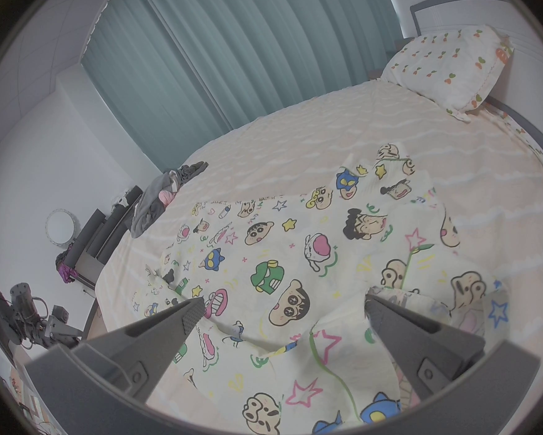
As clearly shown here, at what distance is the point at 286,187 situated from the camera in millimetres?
328

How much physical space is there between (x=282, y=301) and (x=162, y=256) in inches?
14.41

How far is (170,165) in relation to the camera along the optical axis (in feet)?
6.894

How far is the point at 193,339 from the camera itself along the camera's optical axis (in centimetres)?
17.8

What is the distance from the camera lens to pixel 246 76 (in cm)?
107.5

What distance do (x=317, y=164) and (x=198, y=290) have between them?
33.8 centimetres

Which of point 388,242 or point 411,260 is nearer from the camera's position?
point 411,260

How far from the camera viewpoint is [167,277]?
30.2cm

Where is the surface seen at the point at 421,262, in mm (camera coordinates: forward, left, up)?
(114, -144, -43)

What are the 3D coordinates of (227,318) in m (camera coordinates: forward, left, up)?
(0.194, 0.062, -0.137)

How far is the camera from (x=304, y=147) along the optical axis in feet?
1.352

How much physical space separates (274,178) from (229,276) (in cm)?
23.8

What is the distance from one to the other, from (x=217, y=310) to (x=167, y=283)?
166 millimetres

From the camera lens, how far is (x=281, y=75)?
40.20 inches

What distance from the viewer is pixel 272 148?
51.2 cm

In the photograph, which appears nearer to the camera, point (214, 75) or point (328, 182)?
point (328, 182)

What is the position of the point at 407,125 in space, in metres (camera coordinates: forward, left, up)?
(0.276, -0.325, 0.221)

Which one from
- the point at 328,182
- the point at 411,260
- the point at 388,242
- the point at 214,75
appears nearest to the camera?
the point at 411,260

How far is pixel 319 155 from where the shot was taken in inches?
13.82

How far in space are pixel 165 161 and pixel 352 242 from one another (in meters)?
2.653

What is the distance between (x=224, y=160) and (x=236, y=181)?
287 millimetres

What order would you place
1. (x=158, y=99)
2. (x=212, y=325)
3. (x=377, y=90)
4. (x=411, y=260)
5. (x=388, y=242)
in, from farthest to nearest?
1. (x=158, y=99)
2. (x=377, y=90)
3. (x=212, y=325)
4. (x=388, y=242)
5. (x=411, y=260)

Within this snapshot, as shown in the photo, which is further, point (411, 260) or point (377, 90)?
point (377, 90)
